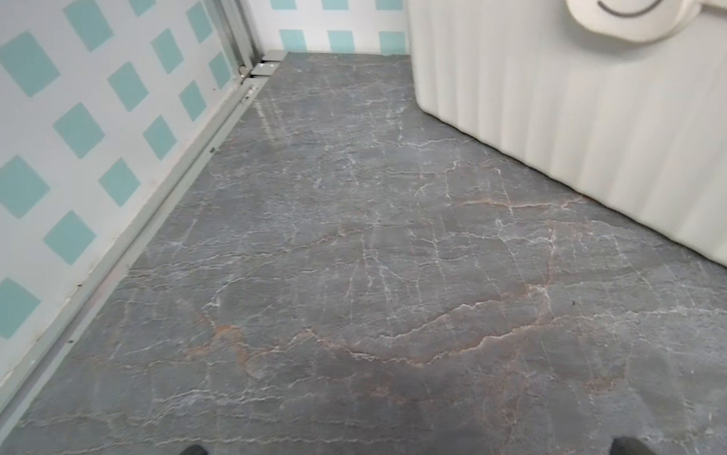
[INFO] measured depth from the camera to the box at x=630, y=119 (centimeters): 18.6
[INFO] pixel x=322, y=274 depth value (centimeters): 24.4
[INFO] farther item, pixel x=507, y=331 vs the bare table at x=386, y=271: bare table at x=386, y=271
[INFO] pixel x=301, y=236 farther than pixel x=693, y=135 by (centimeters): 10.0
